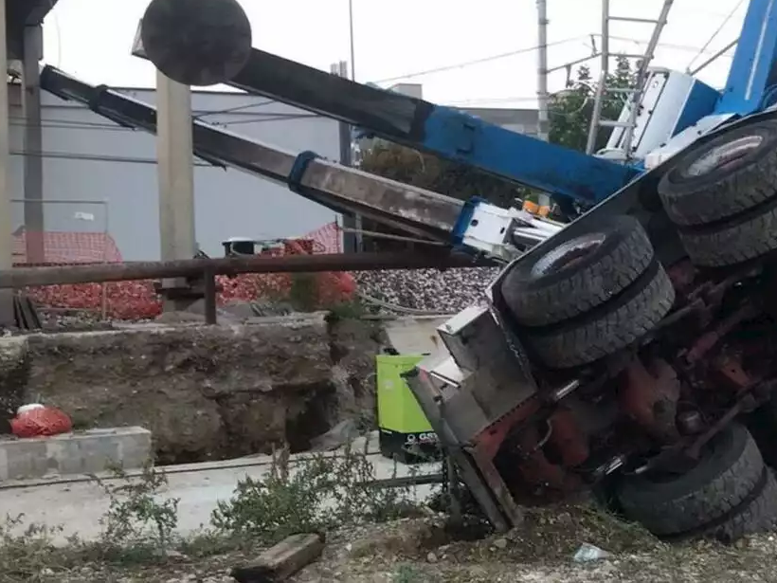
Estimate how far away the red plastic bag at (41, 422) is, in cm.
766.8
